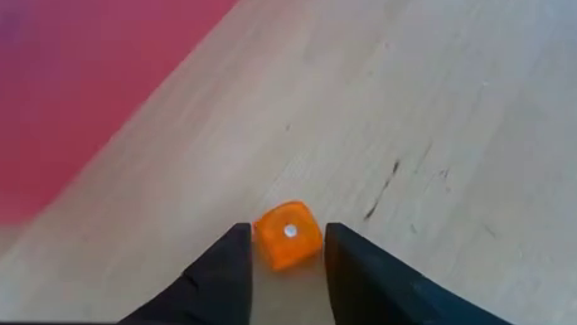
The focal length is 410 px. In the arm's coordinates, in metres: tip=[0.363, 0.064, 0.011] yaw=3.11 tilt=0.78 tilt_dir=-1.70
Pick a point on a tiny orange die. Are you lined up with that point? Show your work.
Tiny orange die: at (287, 236)
Spot straight below the gripper: (283, 241)
Offset right in the image ≈ 0.001 m
Offset up in the image ≈ 0.000 m
Image right, in the arm's axes = (cos(yaw), sin(yaw)) = (cos(3.11), sin(3.11)) = (-1.000, 0.032)
Image up, in the arm's axes = (-sin(yaw), cos(yaw)) = (-0.032, -1.000)
Move = offset right · image right + offset up · image up = 0.001 · (-1.000, 0.032) + 0.000 · (-0.032, -1.000) = (-0.001, 0.000) m
New position = tip + move = (0.363, 0.064) + (-0.001, 0.000) = (0.362, 0.064) m
Length of the move = √((-0.001)² + 0.000²) = 0.001 m
Lined up (within 0.02 m)? 0.001 < 0.02, so yes
